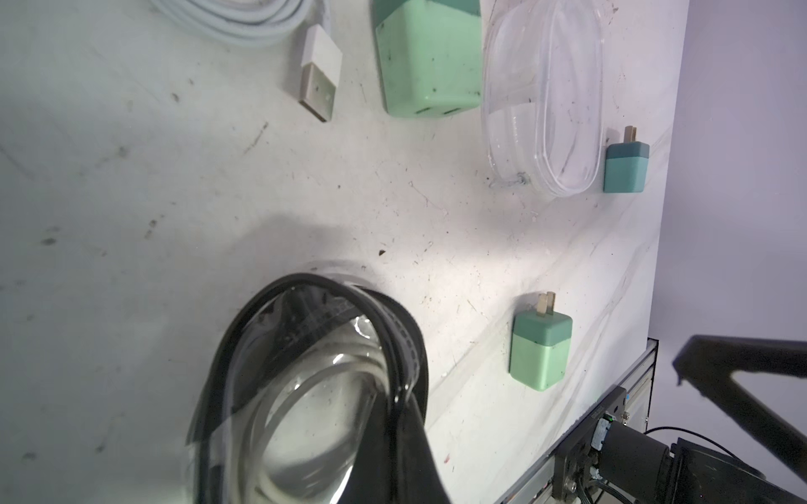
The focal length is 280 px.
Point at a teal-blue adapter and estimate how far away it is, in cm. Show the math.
Position in the image: (625, 169)
Edges: (624, 192), (628, 126)
Span in pixels = √((628 − 624)² + (192 − 126)²) = 66 px
Real span ≈ 6.4 cm
Depth = focal length × real span ÷ span in pixels = 280 × 6.4 ÷ 66 = 27.2 cm
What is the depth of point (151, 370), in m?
0.09
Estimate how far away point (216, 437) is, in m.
0.10
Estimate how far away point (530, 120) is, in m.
0.14
